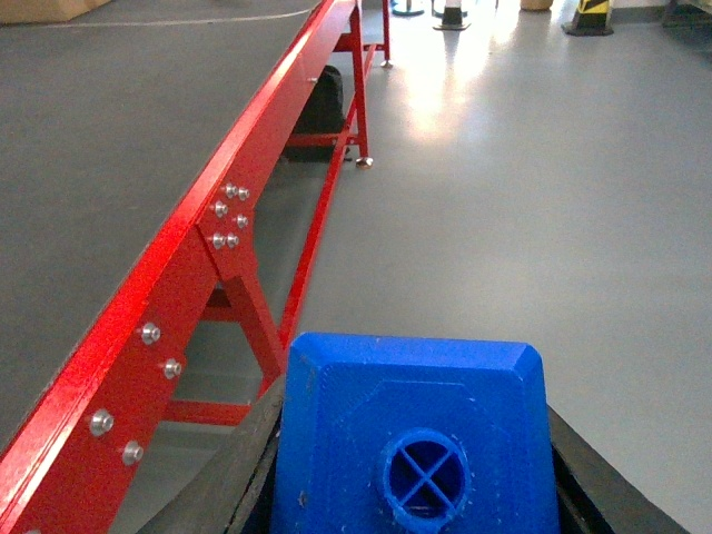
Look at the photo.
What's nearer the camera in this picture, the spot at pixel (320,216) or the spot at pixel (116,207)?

The spot at pixel (116,207).

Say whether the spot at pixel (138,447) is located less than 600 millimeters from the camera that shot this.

Yes.

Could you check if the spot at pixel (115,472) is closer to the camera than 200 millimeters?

No.

